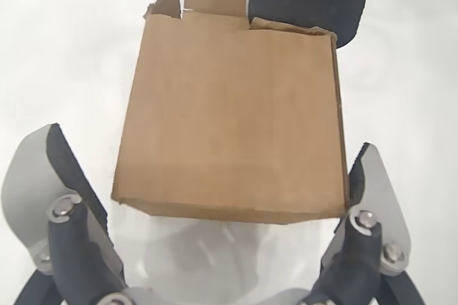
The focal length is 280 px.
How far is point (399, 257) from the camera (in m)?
0.08
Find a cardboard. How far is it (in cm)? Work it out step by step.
Position in the image: (232, 131)
Edges: (131, 92), (342, 123)
Apparent size = sqrt((342 - 131)^2 + (123 - 92)^2) = 213 px
Physical size: about 8.2 cm
Distance = focal length * physical size / apparent size = 280 * 8.2 / 213 = 10.8 cm
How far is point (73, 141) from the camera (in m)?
0.18
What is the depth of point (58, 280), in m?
0.07
